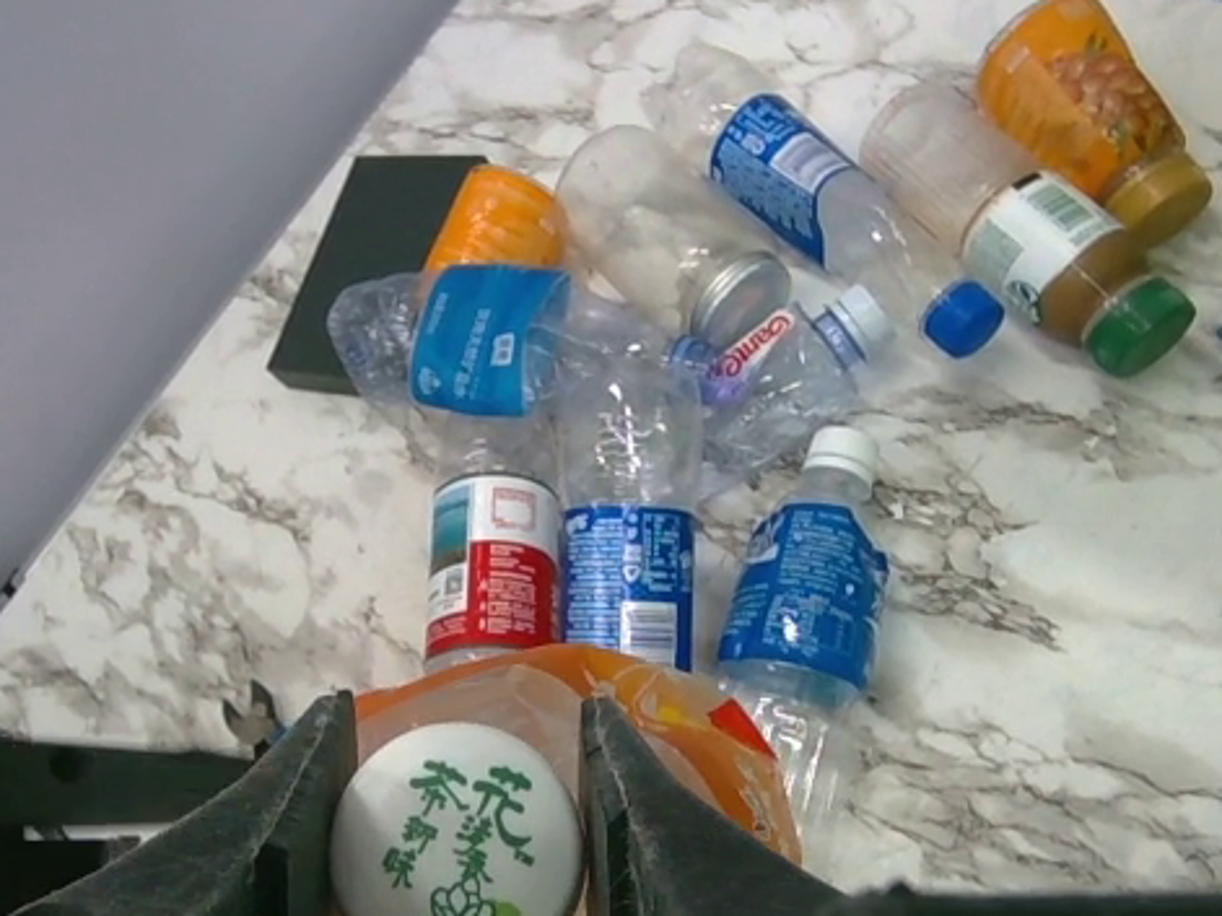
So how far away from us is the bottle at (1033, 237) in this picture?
17.1 inches
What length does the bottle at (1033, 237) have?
6.9 inches
